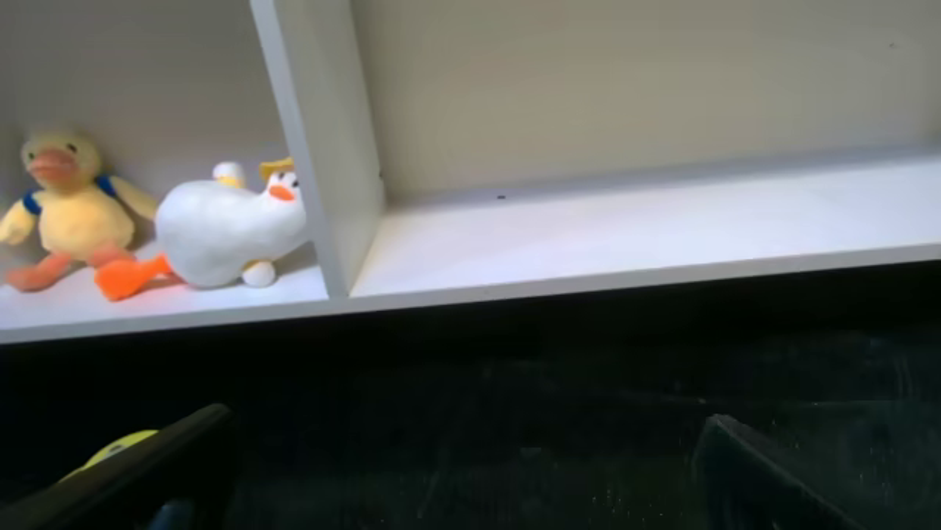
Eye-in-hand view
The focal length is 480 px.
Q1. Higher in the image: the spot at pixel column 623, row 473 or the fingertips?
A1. the fingertips

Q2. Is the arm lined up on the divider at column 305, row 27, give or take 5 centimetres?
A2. nope

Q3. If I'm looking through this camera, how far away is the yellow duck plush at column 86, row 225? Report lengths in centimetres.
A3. 39.7

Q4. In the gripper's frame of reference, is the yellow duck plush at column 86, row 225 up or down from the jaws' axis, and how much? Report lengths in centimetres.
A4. down: 8.3

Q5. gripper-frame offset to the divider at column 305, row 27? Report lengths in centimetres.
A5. left: 10.2, then up: 6.6, then forward: 24.4

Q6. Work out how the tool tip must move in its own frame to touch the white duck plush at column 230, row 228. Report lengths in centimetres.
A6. left: 16.5, then down: 5.6, then forward: 22.3

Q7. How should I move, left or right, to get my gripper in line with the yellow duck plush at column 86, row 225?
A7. left

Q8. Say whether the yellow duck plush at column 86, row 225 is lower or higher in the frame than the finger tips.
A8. higher

